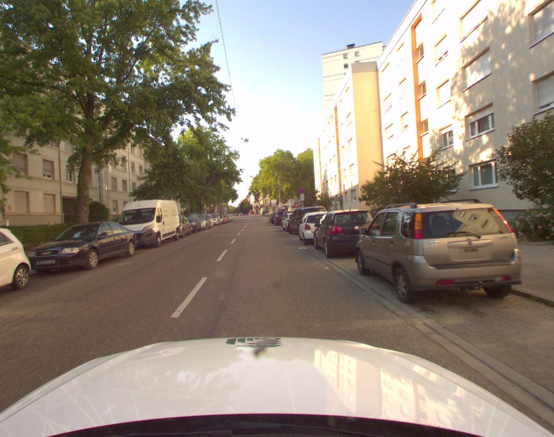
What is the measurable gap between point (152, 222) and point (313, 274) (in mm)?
10429

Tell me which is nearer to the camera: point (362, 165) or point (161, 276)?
point (161, 276)

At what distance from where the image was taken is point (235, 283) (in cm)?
702

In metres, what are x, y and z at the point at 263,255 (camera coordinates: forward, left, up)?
(11.49, 0.54, -1.26)

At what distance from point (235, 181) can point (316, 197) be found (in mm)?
15336

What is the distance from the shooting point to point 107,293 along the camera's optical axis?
6.05m

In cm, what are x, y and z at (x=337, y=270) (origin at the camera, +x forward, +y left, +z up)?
(833, -142, -126)

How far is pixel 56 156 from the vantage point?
29.2 meters

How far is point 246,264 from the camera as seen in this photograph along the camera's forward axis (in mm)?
9525

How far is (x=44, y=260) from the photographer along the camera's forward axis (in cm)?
888

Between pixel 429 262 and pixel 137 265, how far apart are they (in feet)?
25.7

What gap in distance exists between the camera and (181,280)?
741 cm

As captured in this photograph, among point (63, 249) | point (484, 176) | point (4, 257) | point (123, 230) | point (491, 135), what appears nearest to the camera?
point (4, 257)

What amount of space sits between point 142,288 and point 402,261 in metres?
4.84

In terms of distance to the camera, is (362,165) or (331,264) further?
(362,165)

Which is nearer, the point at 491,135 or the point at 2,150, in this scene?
the point at 2,150

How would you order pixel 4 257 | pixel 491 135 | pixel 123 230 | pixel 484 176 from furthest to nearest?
1. pixel 484 176
2. pixel 491 135
3. pixel 123 230
4. pixel 4 257

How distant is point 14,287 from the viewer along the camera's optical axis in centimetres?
714

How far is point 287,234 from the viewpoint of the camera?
22305mm

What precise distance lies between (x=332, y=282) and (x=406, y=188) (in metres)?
14.8

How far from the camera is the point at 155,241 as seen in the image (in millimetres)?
15601

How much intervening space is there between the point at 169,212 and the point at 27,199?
15526mm

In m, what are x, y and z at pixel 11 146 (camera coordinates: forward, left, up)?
(12.07, 10.35, 2.75)
